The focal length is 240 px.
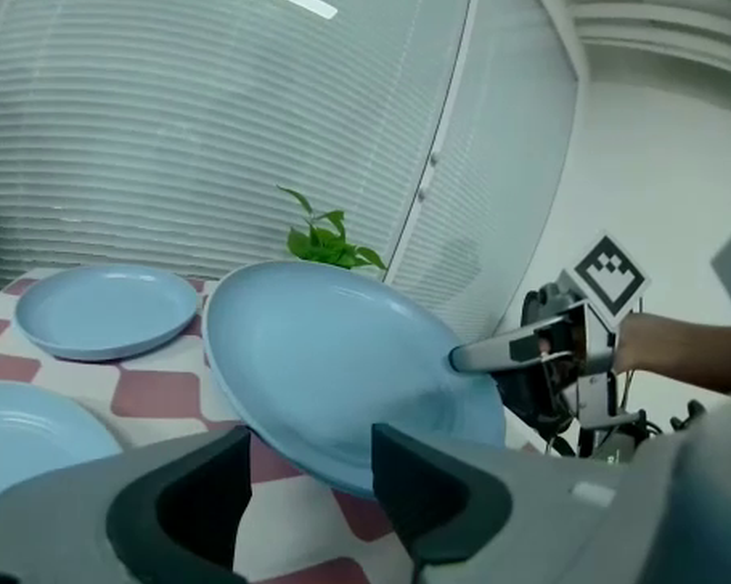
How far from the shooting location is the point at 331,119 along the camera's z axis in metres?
0.48

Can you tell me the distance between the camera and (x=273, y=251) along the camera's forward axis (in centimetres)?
52.8

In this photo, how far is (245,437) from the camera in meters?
0.07

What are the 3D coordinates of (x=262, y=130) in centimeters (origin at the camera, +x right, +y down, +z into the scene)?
(-18.9, -32.9, 40.9)

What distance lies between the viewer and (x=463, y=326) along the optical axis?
119.1 cm

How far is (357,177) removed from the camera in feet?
1.87

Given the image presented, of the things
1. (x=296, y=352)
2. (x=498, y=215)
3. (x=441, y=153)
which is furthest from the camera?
(x=498, y=215)

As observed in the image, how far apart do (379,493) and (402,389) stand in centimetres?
9.6

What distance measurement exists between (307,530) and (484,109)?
1064mm

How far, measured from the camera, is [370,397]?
0.516 ft

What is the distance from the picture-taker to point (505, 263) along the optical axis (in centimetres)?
117.9

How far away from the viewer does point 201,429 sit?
0.515 feet

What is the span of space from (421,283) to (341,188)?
1.447 ft

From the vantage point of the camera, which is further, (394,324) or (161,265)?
(161,265)

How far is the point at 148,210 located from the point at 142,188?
0.05 m

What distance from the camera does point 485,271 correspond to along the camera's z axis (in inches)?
43.01

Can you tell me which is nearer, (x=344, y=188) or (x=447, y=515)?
(x=447, y=515)

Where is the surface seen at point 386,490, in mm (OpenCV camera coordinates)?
(11, 74, 76)

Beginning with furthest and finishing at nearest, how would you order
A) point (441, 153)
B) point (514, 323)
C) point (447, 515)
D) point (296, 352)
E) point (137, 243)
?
point (514, 323), point (441, 153), point (137, 243), point (296, 352), point (447, 515)

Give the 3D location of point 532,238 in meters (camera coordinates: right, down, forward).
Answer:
(0.933, -0.302, 1.265)

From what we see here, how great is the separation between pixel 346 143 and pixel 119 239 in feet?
1.74

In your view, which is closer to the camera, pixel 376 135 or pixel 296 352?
pixel 296 352

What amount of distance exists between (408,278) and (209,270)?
1.939 ft
